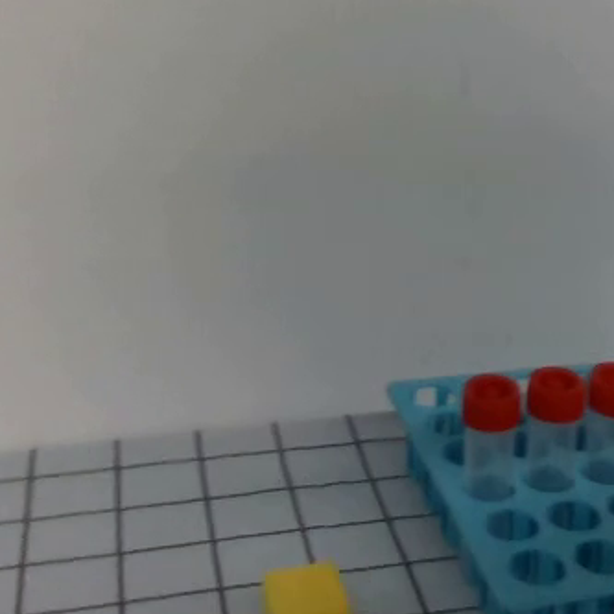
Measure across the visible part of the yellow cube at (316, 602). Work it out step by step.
Physical size ≈ 3.8 cm
Edges: (264, 602), (347, 602)
Size in pixels = 347 − 264 = 83 px
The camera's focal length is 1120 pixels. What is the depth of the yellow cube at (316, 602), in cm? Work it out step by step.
Depth = focal length × physical size / size in pixels = 1120 × 3.8 / 83 = 51.3 cm
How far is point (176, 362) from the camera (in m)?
0.704
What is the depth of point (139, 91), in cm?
63.7
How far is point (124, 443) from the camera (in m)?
0.714
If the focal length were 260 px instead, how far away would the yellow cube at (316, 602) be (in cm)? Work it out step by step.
Depth = focal length × physical size / size in pixels = 260 × 3.8 / 83 = 11.9 cm
